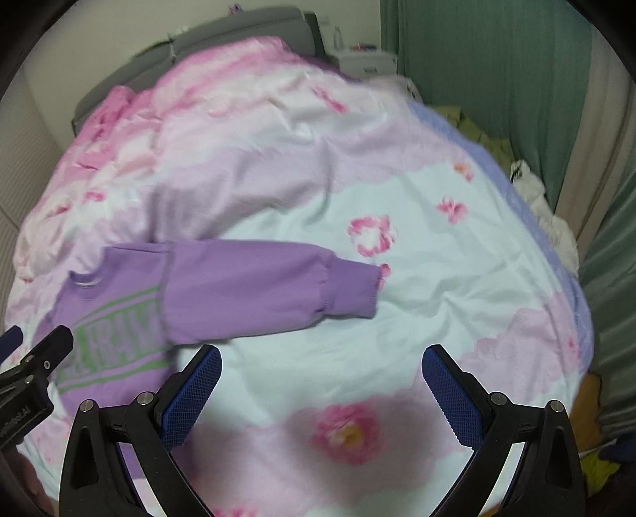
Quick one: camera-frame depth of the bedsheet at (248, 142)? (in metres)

0.329 metres

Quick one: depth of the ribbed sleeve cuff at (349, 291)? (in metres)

0.255 metres

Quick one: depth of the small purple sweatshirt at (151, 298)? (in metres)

0.280 metres

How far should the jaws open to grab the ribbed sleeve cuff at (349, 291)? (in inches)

2.2 inches

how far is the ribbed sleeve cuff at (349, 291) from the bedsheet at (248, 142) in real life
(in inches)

10.8 inches

